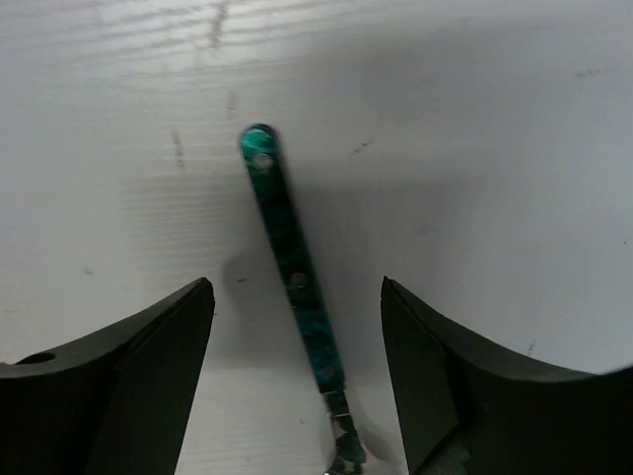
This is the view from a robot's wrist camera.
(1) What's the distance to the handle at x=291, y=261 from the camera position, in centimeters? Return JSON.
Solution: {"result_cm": 15.3}
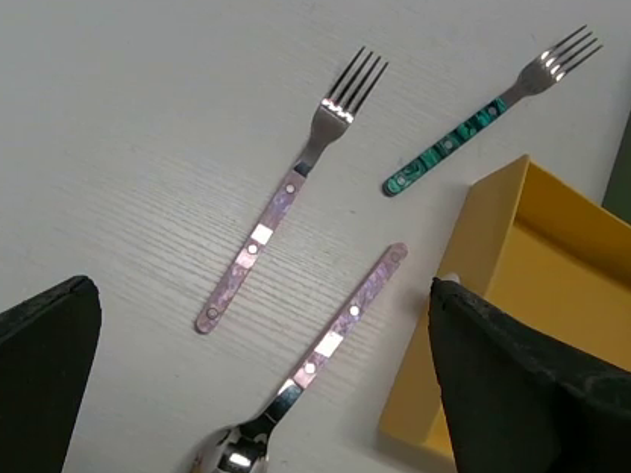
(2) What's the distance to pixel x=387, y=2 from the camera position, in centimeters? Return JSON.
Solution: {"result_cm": 43.9}
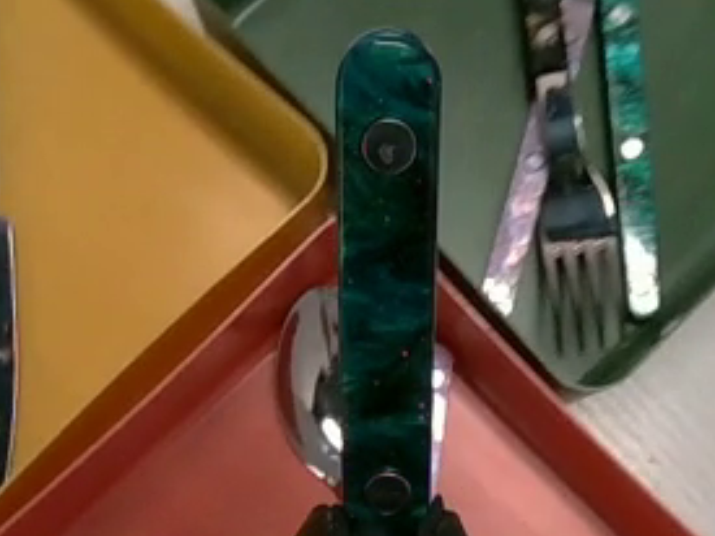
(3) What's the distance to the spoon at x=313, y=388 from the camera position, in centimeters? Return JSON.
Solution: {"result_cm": 32.0}
